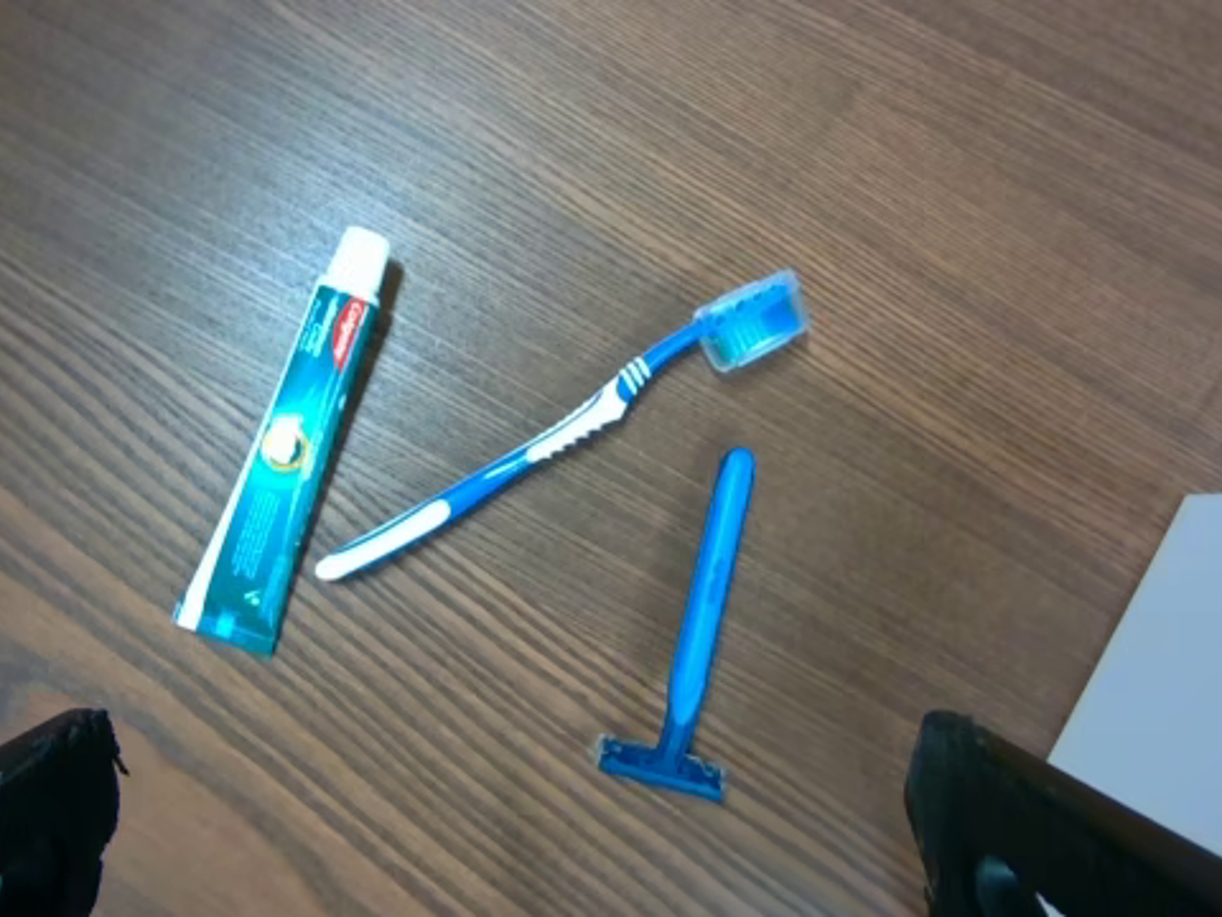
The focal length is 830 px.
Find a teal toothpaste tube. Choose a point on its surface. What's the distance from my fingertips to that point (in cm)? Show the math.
Where the fingertips would meet: at (509, 753), depth ≈ 9.5 cm
Teal toothpaste tube: at (230, 607), depth ≈ 27.3 cm
Ahead = object depth − fingertip depth = 27.3 − 9.5 = 17.8 cm
Right of the fingertips ≈ -9.4 cm
Down from the fingertips ≈ 1.5 cm
Distance = √(ahead² + right² + down²) = √(17.8² + (-9.4)² + 1.5²) = 20.2 cm
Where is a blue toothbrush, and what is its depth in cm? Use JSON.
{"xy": [752, 319], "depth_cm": 27.8}
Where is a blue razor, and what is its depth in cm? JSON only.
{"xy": [660, 765], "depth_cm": 26.3}
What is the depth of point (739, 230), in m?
0.293
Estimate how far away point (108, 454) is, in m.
0.285
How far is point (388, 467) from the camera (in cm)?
28.5
